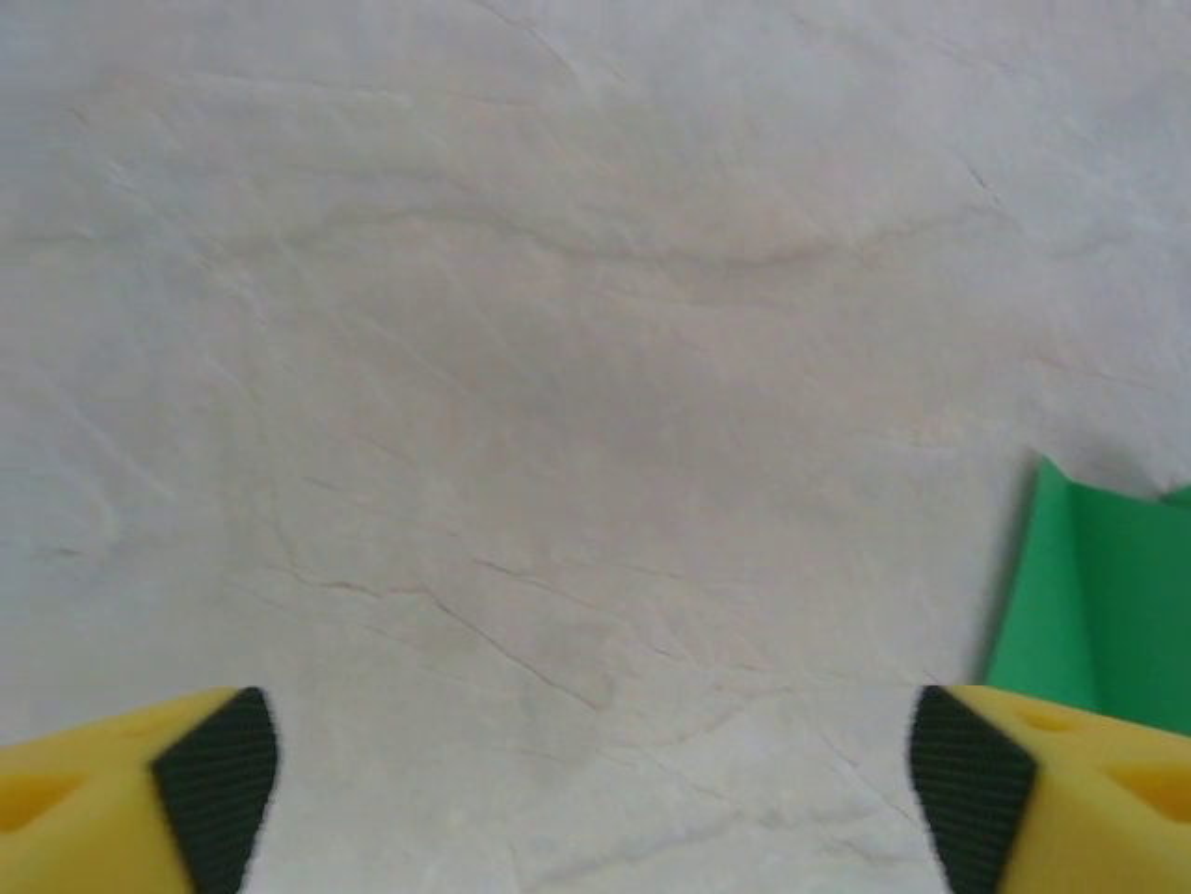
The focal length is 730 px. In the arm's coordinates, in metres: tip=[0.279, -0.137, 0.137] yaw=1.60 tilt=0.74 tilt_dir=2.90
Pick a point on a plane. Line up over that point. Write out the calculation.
Plane: pixel (1098, 606)
Where the gripper would land: (484, 680)
Error right in the image ≈ 0.208 m
Error up in the image ≈ 0.020 m
Image right, in the arm's axes = (cos(yaw), sin(yaw)) = (cos(1.60), sin(1.60)) = (-0.029, 1.000)
Image up, in the arm's axes = (-sin(yaw), cos(yaw)) = (-1.000, -0.029)
Move = error right × image right + error up × image up = 0.208 × (-0.029, 1.000) + 0.020 × (-1.000, -0.029) = (-0.026, 0.207) m
Target = tip + move = (0.279, -0.137) + (-0.026, 0.207) = (0.253, 0.070) m
Distance to move = √((-0.026)² + 0.207²) = 0.209 m
Already lined up (within 0.02 m)? 0.209 ≥ 0.02, so no
